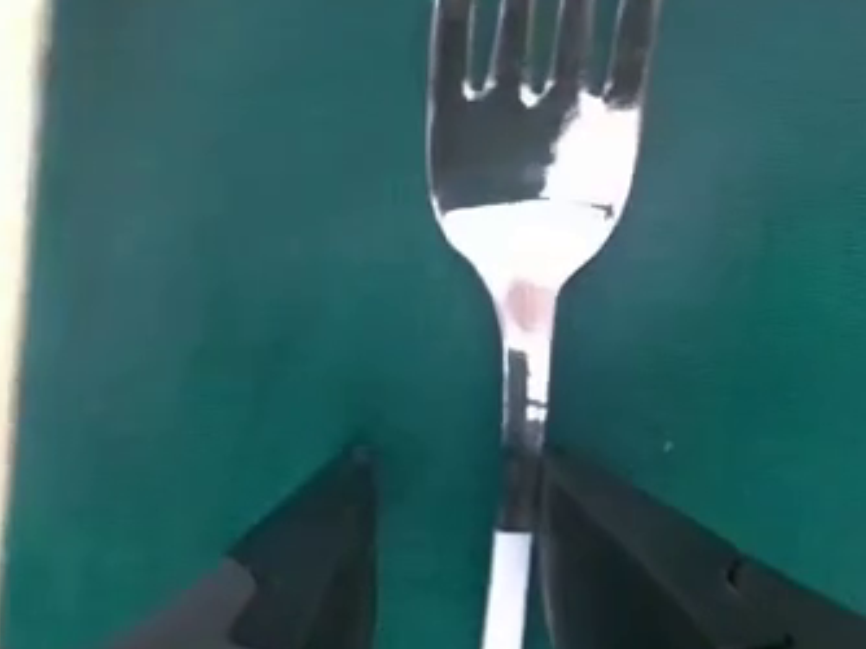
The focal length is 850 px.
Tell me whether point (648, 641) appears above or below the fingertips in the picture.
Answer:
below
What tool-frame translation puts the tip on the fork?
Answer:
8 mm to the right, then 44 mm up, then 9 mm forward
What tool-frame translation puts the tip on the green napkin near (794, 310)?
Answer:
42 mm to the right, then 23 mm up, then 6 mm forward
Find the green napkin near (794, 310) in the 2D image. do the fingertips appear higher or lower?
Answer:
lower
